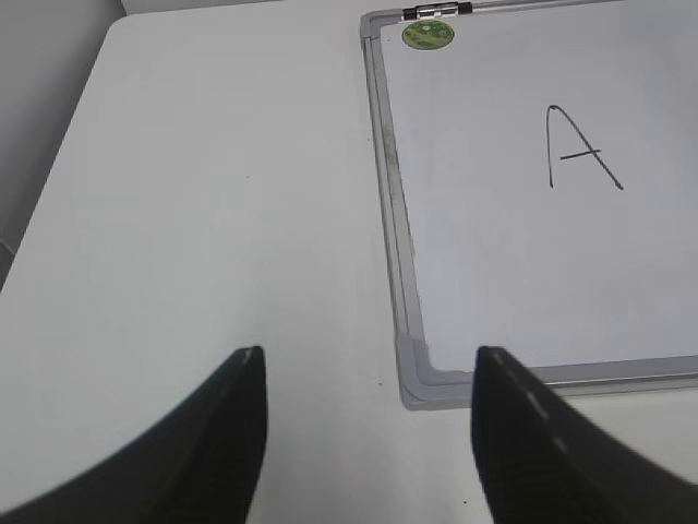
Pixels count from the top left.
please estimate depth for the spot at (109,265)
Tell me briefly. The estimated depth of the spot at (109,265) from the camera is 43.2 centimetres.
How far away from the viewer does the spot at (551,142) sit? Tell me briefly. The range from the camera to the spot at (551,142) is 46.7 centimetres.
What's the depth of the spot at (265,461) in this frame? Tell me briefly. The camera is separated from the spot at (265,461) by 32.8 centimetres.
